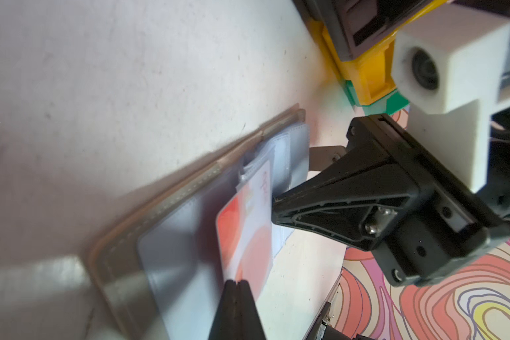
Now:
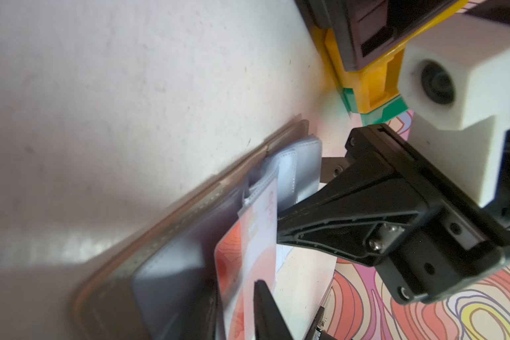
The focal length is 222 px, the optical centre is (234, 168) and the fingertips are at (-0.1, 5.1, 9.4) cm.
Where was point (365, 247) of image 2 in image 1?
[361, 231]
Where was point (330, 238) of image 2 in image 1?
[328, 223]
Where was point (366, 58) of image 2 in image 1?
[359, 47]
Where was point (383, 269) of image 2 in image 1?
[379, 254]
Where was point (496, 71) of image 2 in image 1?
[476, 56]
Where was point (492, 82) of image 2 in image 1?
[473, 66]
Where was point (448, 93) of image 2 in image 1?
[435, 79]
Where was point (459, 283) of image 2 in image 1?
[448, 264]
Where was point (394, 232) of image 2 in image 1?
[388, 215]
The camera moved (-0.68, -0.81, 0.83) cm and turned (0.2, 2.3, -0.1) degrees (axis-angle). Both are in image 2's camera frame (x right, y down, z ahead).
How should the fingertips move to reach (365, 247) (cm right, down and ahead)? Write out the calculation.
In image 1: (361, 231)
Lens distortion: small
Without the rotation = (361, 231) rotated by (-0.2, -2.3, 0.1) degrees = (349, 231)
Parallax in x = 349 - 365 = -16 px
Pixels from centre = 349 - 234 = 115 px
Depth = (focal length · move right - pixels from centre · move ahead) / parallax = (222 · (-0.68) - 115 · 0.83) / (-16) = (-150.96 - 95.45) / (-16) = -246.41 / (-16) = 15.4 cm
Right of the camera ≈ 9.1 cm
Down from the camera ≈ 5.1 cm
From the fingertips = (right, down, depth) - fingertips = (9.1, 5.1, 15.4) - (-0.1, 5.1, 9.4) = (9.2, 0.0, 6.0) cm
Between the fingers? no
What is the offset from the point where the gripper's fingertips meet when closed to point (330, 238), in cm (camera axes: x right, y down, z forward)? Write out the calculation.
In image 1: (328, 223)
Lens distortion: small
Without the rotation = (328, 223) rotated by (-0.2, -2.3, 0.1) degrees = (318, 223)
Parallax in y = 223 - 238 = -15 px
Pixels from centre = 223 - 168 = 55 px
Depth = (focal length · move down - pixels from centre · move ahead) / parallax = (222 · (-0.81) - 55 · 0.83) / (-15) = (-179.82 - 45.65) / (-15) = -225.47 / (-15) = 15.0 cm
Right of the camera ≈ 6.5 cm
Down from the camera ≈ 4.4 cm
From the fingertips = (right, down, depth) - fingertips = (6.5, 4.4, 15.0) - (-0.1, 5.1, 9.4) = (6.6, -0.7, 5.6) cm
Between the fingers? no
